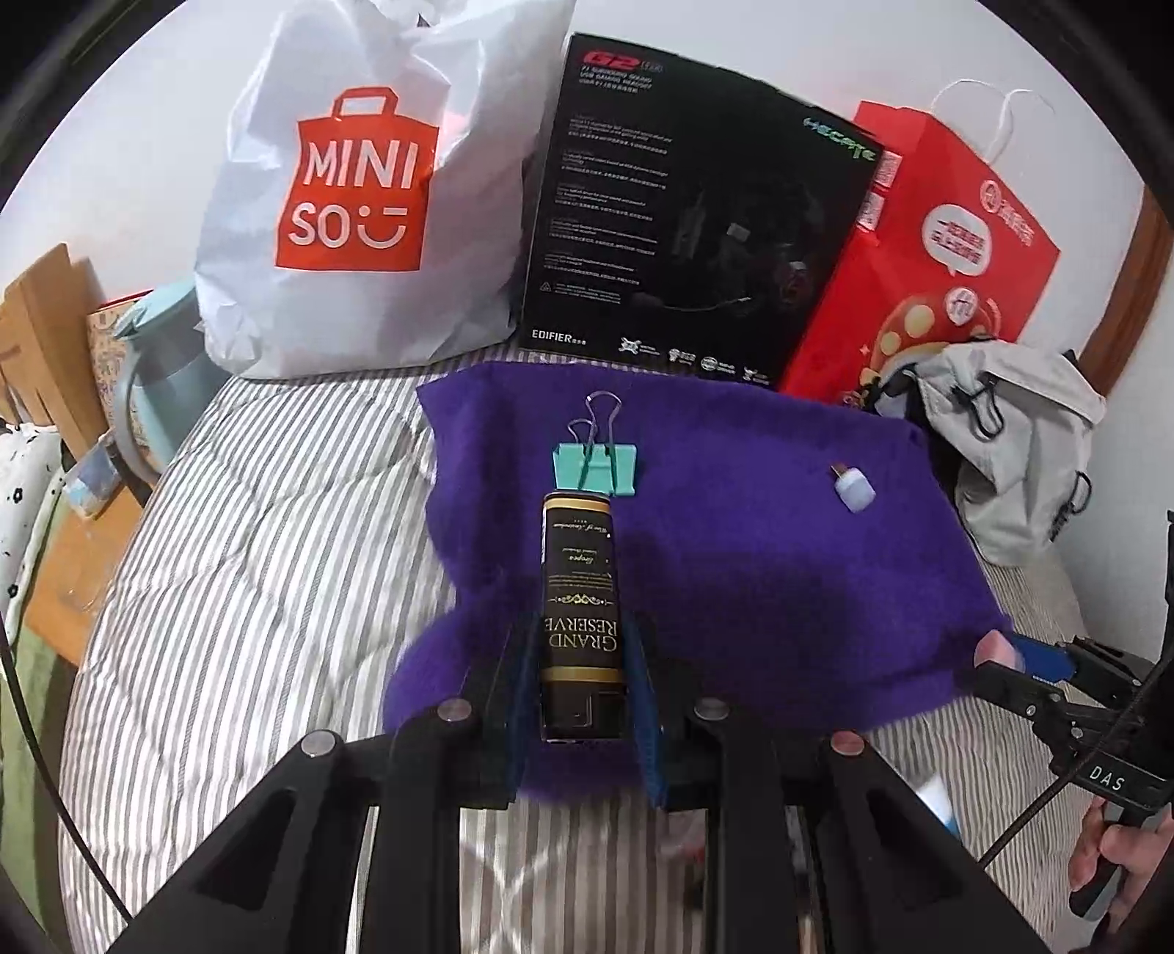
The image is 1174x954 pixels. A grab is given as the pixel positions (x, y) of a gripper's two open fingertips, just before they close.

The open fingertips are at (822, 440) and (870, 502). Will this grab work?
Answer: No

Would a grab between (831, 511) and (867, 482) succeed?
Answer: Yes

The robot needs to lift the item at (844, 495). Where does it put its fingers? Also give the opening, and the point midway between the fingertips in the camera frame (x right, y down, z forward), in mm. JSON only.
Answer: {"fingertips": [[825, 508], [876, 489]], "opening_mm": 67, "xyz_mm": [185, -8, 267]}

